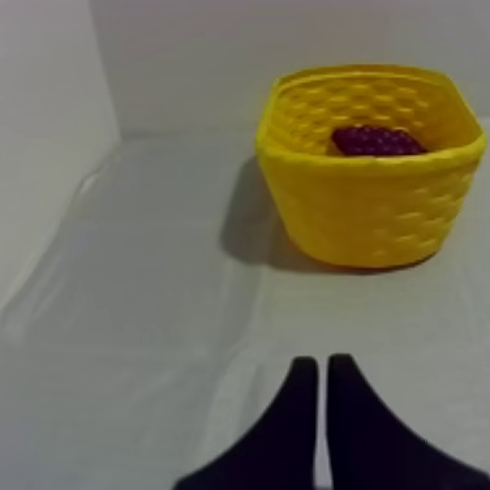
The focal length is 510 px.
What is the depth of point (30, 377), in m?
0.374
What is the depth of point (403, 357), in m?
0.355
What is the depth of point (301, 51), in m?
0.651
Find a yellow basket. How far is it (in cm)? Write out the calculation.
Pixel: (374, 196)
Edge pixels: (259, 166), (478, 166)
Span in pixels = 478 − 259 = 219 px
Real span ≈ 17.4 cm
Distance = focal length × real span / span in pixels = 510 × 17.4 / 219 = 40.5 cm
